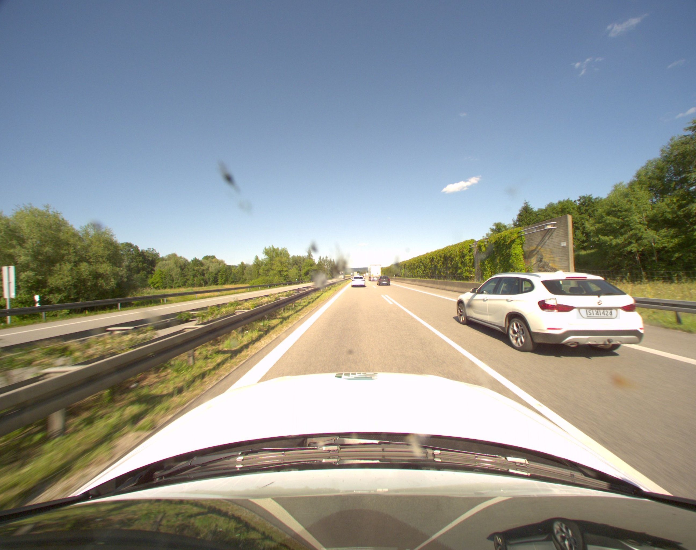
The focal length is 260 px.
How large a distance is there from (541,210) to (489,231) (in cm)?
1095

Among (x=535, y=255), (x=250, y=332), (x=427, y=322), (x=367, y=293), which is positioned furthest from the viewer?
(x=367, y=293)

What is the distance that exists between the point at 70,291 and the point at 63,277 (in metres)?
3.78

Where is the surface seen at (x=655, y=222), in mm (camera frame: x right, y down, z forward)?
(34083, -5703, 29312)

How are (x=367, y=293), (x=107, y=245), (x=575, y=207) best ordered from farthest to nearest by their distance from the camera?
(x=575, y=207) → (x=107, y=245) → (x=367, y=293)

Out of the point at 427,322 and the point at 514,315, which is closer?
the point at 514,315

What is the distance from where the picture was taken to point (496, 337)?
19.7 ft

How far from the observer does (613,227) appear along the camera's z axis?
105ft

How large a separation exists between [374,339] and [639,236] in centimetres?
4461

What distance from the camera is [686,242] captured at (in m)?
26.5

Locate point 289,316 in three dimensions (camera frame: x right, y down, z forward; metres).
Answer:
(-2.29, 1.51, 9.37)

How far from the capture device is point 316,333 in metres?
6.79

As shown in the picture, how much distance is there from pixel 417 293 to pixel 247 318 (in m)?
15.9

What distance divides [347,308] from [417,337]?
19.1 ft

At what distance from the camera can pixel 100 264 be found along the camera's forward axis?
94.4ft

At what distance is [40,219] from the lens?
27.0 metres

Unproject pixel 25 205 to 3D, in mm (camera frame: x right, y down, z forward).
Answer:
(-34737, -7109, 27618)

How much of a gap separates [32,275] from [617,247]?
62.7 metres

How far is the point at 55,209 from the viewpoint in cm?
3025

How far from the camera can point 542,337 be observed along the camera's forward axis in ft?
14.8

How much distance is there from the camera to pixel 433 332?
21.8ft

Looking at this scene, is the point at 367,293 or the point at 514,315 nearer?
the point at 514,315

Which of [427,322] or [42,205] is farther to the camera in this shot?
[42,205]
